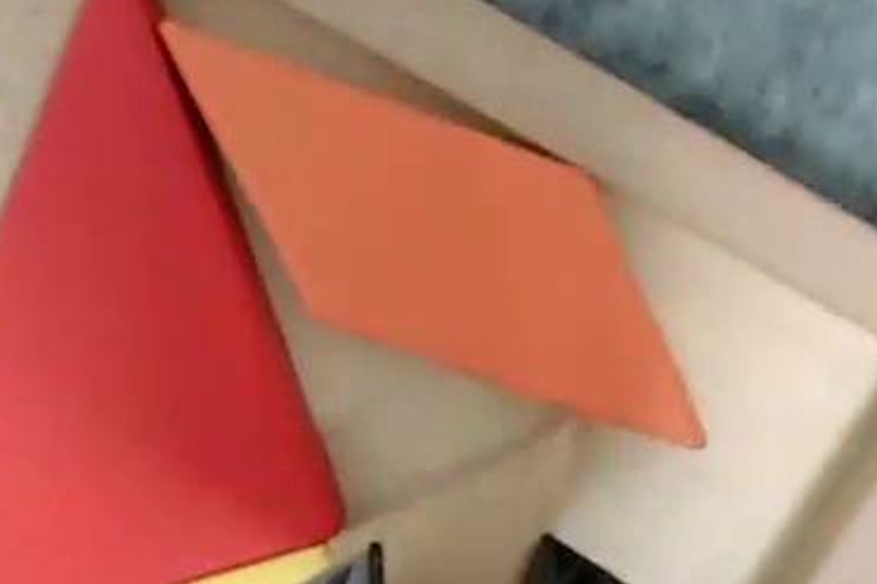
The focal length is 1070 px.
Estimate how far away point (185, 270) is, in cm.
10.5
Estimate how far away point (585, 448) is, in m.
0.116
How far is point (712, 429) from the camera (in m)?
0.114
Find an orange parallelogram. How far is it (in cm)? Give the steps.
Location: (429, 230)
Opposite edges: (392, 345), (472, 128)
Size in pixels = sqrt((472 - 392)^2 + (345 - 128)^2) = 231 px
Actual size: about 2.3 cm
Depth = focal length * actual size / size in pixels = 1070 * 2.3 / 231 = 10.7 cm
